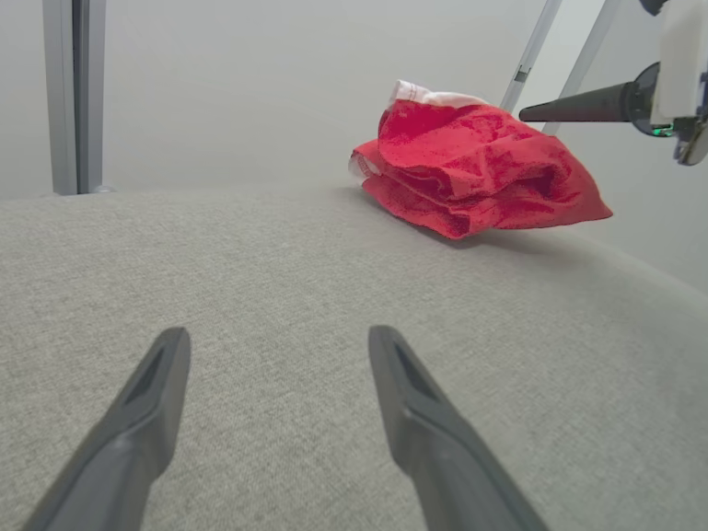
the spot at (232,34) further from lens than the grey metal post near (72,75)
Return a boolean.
True

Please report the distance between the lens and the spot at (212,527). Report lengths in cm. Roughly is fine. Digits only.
11

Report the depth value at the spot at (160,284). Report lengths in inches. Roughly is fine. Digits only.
8

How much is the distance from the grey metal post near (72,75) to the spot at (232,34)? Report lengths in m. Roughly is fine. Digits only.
0.21

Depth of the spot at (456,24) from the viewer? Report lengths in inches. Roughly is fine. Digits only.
35

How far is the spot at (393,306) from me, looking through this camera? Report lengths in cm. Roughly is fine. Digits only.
24

